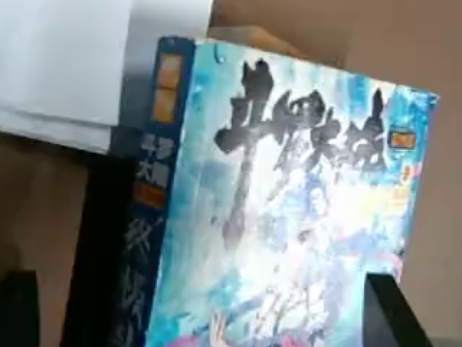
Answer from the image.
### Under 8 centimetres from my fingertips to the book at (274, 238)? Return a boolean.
True

